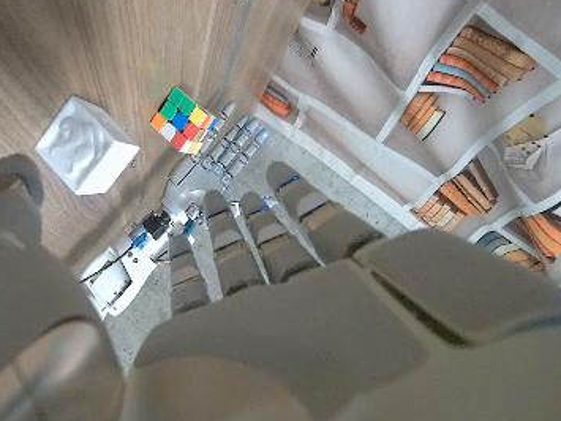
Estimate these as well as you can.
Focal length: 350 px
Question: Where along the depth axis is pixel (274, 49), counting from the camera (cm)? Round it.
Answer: From the look of it, pixel (274, 49) is 73 cm from the camera.

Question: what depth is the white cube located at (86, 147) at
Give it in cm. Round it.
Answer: The distance from the camera to the white cube located at (86, 147) is 25 cm.

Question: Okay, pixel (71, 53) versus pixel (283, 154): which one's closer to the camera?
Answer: When pixel (71, 53) and pixel (283, 154) are compared by distance to the camera, the closer is pixel (71, 53).

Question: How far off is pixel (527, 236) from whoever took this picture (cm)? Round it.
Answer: From the look of it, pixel (527, 236) is 89 cm from the camera.

